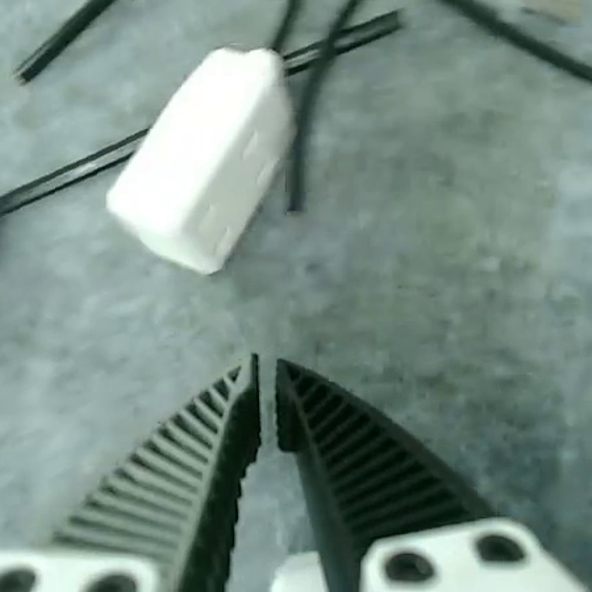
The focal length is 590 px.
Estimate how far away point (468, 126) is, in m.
0.16
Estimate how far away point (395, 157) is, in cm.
16.0
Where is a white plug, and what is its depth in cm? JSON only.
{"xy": [190, 191], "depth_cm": 13.2}
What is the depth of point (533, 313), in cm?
14.6
